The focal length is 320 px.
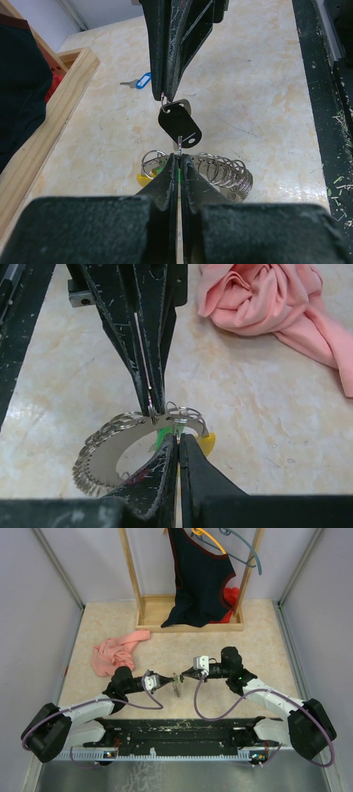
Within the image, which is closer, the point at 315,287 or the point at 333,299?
the point at 315,287

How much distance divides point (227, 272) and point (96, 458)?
12.51 inches

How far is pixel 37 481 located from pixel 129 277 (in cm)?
21.3

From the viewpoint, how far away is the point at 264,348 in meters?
0.454

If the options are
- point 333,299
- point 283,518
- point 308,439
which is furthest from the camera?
point 333,299

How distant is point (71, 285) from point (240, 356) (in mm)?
271

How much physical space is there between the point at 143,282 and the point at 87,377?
0.713ft

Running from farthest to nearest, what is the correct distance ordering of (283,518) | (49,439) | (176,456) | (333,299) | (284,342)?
(333,299) > (284,342) > (49,439) > (176,456) > (283,518)

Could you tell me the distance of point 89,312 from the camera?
40.3 centimetres

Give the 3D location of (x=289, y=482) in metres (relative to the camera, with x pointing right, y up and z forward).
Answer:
(0.128, -0.099, 0.354)

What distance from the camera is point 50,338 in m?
0.370

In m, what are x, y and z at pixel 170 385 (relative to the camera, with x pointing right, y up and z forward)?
(-0.006, 0.012, 0.380)

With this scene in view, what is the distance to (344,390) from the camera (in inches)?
17.42

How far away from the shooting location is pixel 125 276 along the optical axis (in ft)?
0.519

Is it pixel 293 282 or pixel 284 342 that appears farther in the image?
pixel 284 342

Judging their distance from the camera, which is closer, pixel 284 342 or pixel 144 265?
pixel 144 265

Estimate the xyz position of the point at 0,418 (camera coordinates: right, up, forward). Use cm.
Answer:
(-17.5, -2.3, 32.4)

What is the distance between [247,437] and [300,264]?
266 millimetres

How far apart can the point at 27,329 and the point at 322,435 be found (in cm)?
38.8

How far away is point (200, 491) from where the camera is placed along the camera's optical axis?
82mm

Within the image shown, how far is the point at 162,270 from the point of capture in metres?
0.157

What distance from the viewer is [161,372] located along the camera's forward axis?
186 millimetres

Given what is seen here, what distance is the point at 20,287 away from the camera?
41.5cm
